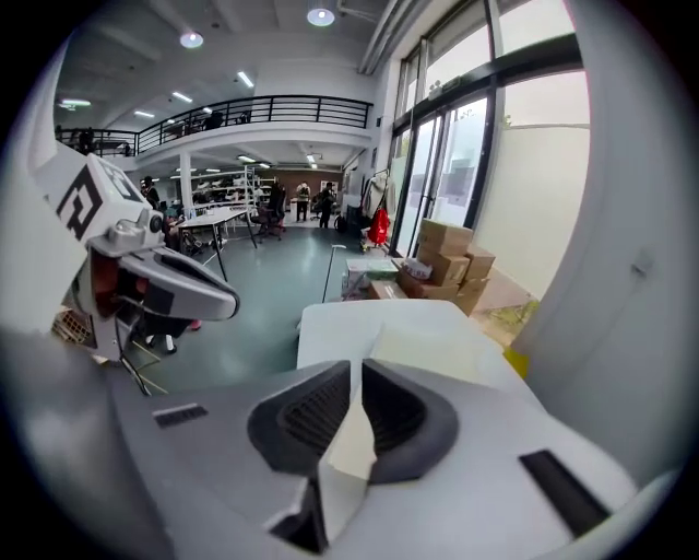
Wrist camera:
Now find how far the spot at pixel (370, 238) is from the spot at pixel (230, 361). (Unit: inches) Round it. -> About 100 in, straight-line.
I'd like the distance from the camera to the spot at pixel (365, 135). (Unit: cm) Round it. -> Close to 352 cm.
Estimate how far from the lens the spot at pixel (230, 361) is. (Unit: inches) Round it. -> Depth: 39 in.
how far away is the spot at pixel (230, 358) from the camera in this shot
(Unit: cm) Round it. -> Maybe 101 cm.
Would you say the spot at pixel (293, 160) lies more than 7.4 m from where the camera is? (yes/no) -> No.
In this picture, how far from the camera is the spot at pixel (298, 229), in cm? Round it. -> 417 cm from the camera.
